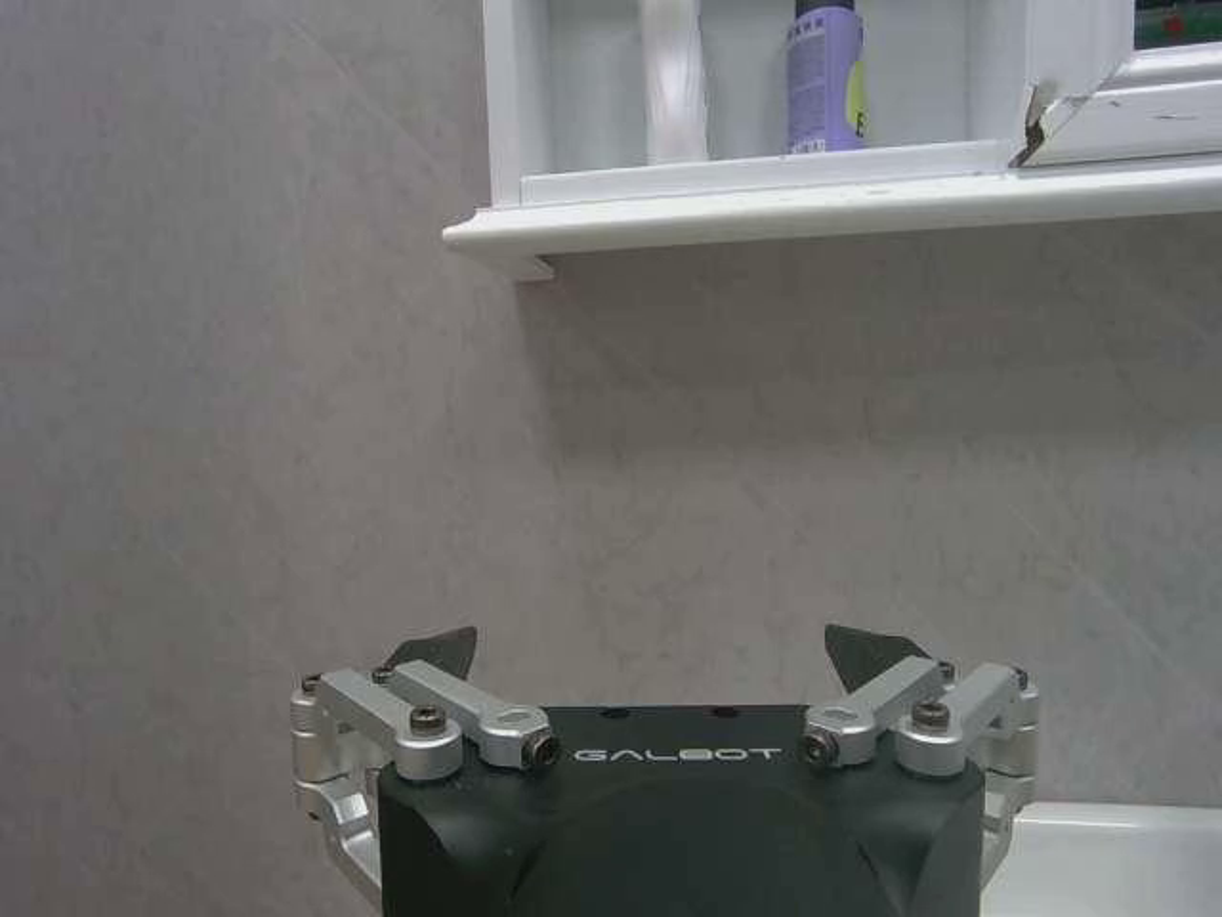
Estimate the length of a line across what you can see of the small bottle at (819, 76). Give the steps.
Physical size ≈ 4.2 cm
Edges: (789, 76), (863, 76)
Size in pixels = 863 − 789 = 74 px
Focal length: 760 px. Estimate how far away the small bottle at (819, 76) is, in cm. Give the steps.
Depth = focal length × physical size / size in pixels = 760 × 4.2 / 74 = 43.1 cm
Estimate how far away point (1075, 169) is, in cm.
36.4
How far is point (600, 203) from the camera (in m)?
0.412
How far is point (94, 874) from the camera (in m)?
0.642
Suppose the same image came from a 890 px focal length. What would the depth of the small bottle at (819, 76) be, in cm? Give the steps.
Depth = focal length × physical size / size in pixels = 890 × 4.2 / 74 = 50.5 cm
